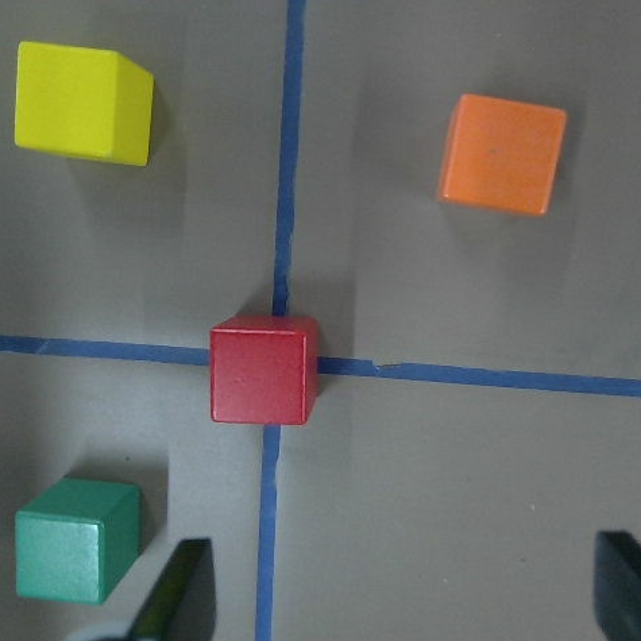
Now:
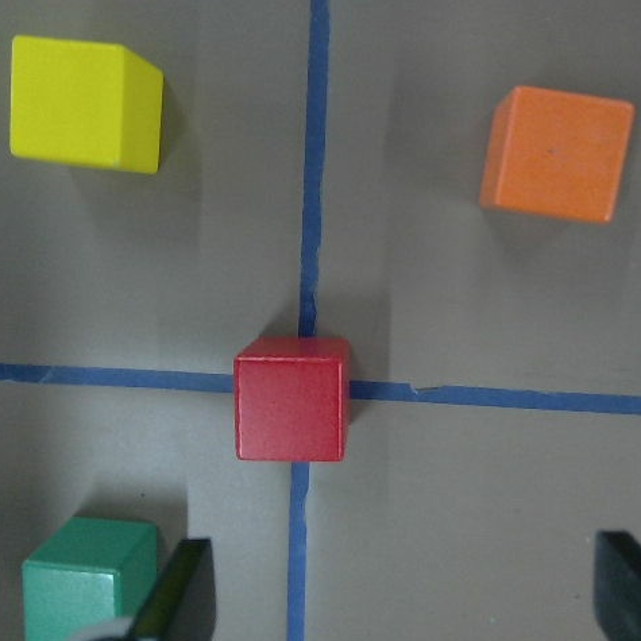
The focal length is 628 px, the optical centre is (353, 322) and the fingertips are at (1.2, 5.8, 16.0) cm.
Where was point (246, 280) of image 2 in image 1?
[225, 263]
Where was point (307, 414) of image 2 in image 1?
[275, 382]
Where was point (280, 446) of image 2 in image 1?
[250, 410]
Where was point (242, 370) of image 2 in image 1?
[217, 340]
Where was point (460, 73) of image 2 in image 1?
[420, 81]
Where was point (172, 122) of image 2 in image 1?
[160, 119]
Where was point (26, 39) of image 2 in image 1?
[31, 45]
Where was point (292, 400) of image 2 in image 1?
[262, 368]
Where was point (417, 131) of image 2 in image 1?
[381, 132]
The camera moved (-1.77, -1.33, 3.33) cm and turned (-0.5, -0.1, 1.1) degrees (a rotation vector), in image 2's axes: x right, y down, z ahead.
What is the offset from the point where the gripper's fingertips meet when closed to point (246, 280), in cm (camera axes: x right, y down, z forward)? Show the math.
In image 1: (225, 263)
Lens distortion: small
Without the rotation = (225, 263) rotated by (0.5, 0.1, -1.1) degrees = (225, 260)
Shift in x = 225 - 246 = -21 px
Pixels from centre = 225 - 353 = -128 px
Depth = (focal length · move right - pixels from centre · move ahead) / shift = (628 · (-1.77) - (-128) · 3.33) / (-21) = (-1111.56 - (-426.24)) / (-21) = -685.32 / (-21) = 32.6 cm
Right of the camera = (x - centre x) · depth / focal length = (246 - 353) · 32.6 / 628 = -5.6 cm
Down from the camera = (y - centre y) · depth / focal length = (280 - 322) · 32.6 / 628 = -2.2 cm
From the fingertips = (right, down, depth) - fingertips = (-5.6, -2.2, 32.6) - (1.2, 5.8, 16.0) = (-6.8, -8.0, 16.6) cm
Is that point where the fingertips would close? no
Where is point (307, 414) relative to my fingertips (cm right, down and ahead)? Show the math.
In image 1: (275, 382)
Lens distortion: small
Without the rotation = (275, 382) rotated by (0.5, 0.1, -1.1) degrees = (277, 378)
Shift in y = 378 - 414 = -36 px
Pixels from centre = 378 - 322 = 56 px
Depth = (focal length · move down - pixels from centre · move ahead) / shift = (628 · (-1.33) - 56 · 3.33) / (-36) = (-835.24 - 186.48) / (-36) = -1021.72 / (-36) = 28.4 cm
Right of the camera = (x - centre x) · depth / focal length = (307 - 353) · 28.4 / 628 = -2.1 cm
Down from the camera = (y - centre y) · depth / focal length = (414 - 322) · 28.4 / 628 = 4.2 cm
From the fingertips = (right, down, depth) - fingertips = (-2.1, 4.2, 28.4) - (1.2, 5.8, 16.0) = (-3.3, -1.6, 12.4) cm
Is that point where the fingertips would close? no
